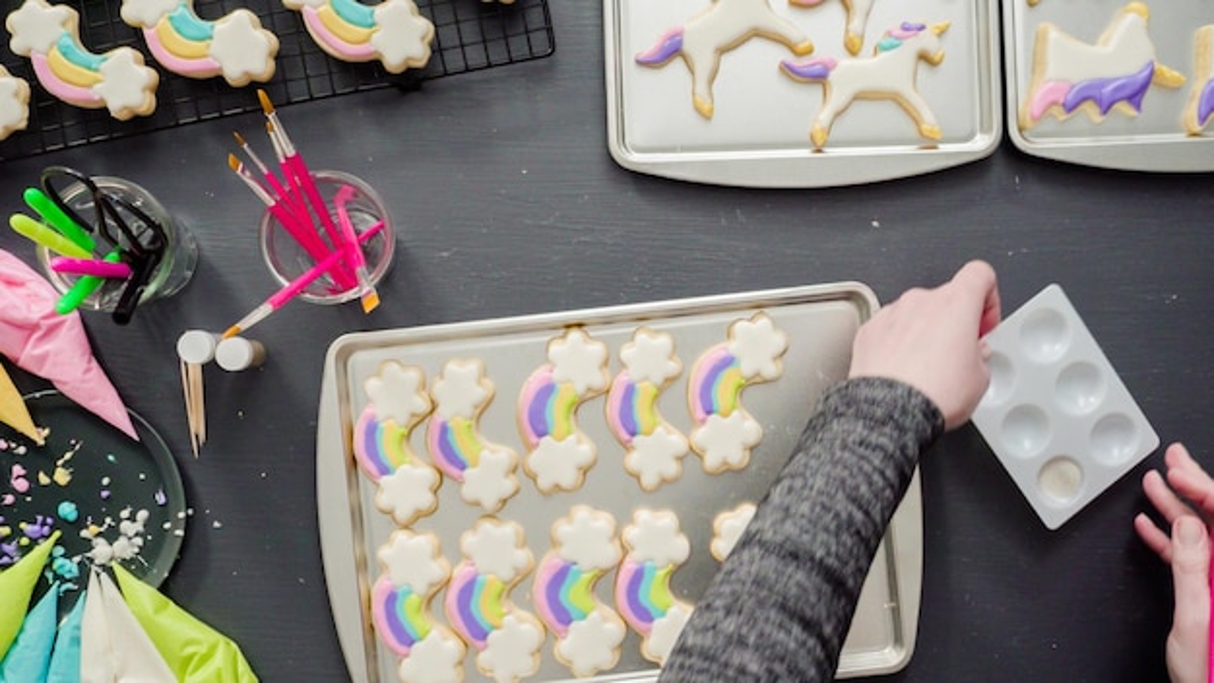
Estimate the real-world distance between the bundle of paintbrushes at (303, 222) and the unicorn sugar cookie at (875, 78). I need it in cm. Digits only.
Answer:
35.0
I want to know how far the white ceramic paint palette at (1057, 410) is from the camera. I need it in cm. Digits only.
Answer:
92.8
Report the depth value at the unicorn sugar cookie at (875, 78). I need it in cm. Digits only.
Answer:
93.3
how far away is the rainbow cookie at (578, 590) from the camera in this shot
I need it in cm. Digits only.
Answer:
93.1
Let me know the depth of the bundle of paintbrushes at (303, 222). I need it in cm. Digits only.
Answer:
90.4
